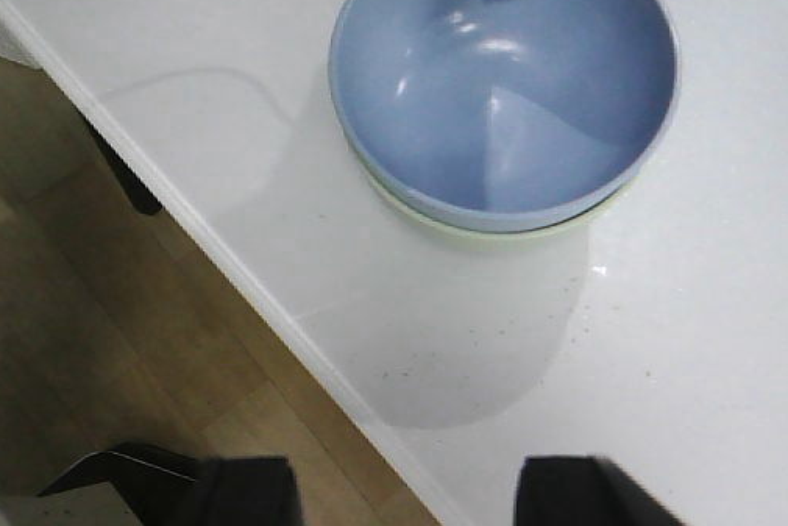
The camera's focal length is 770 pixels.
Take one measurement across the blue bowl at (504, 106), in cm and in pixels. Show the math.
Real span ≈ 13.5 cm
Edge pixels: (333, 92), (674, 92)
Span in pixels = 674 - 333 = 341 px
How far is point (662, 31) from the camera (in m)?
0.311
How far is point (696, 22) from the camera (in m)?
0.414
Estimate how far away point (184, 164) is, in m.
0.386
